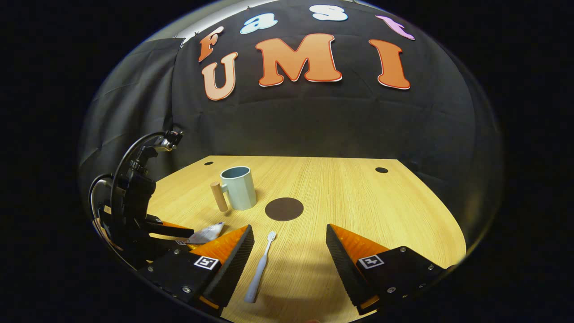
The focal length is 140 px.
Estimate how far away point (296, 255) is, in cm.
19.0
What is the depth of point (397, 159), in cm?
50.8
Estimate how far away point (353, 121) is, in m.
0.51
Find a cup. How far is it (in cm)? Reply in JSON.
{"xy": [238, 186], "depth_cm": 29.1}
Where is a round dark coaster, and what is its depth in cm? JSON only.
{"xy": [284, 209], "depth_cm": 31.3}
